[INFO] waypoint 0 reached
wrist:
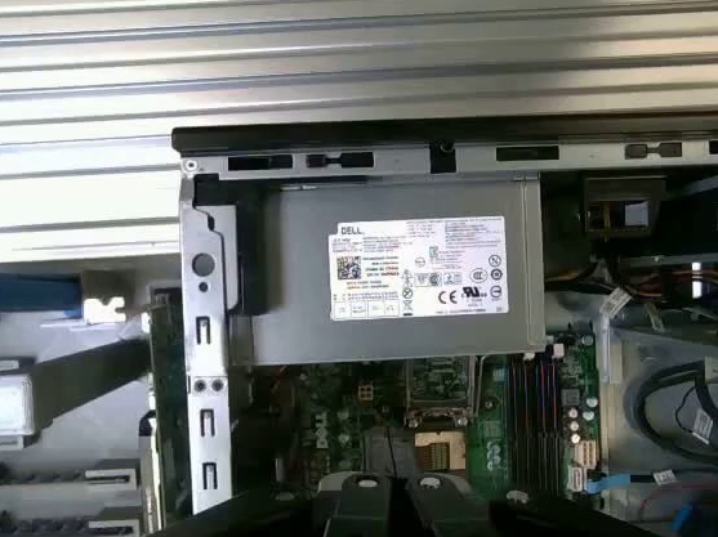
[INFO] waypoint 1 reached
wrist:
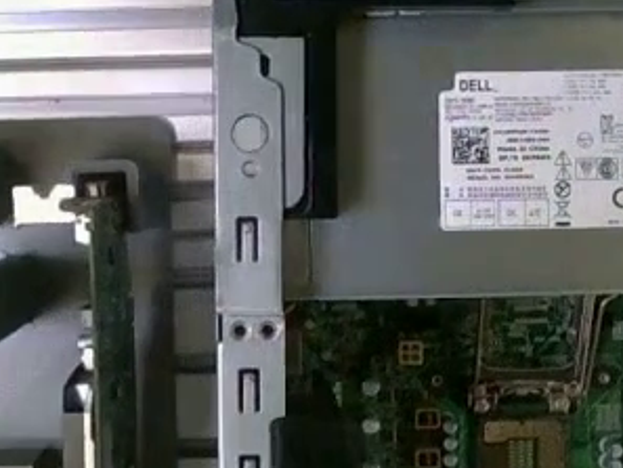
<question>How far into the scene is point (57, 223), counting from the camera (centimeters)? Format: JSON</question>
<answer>{"value_cm": 36.6}</answer>
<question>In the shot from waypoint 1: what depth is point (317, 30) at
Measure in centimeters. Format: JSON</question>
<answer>{"value_cm": 20.9}</answer>
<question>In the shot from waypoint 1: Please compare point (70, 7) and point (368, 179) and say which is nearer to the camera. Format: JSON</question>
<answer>{"value": "point (368, 179)"}</answer>
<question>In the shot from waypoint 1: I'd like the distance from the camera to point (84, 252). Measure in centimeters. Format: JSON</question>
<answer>{"value_cm": 36.6}</answer>
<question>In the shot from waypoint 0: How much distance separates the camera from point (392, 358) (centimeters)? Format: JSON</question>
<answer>{"value_cm": 22.3}</answer>
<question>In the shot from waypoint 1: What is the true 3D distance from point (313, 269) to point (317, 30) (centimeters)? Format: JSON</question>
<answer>{"value_cm": 6.3}</answer>
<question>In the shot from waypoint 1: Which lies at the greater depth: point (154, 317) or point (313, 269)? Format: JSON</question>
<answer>{"value": "point (154, 317)"}</answer>
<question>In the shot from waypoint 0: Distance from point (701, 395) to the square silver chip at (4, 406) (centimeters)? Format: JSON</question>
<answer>{"value_cm": 42.6}</answer>
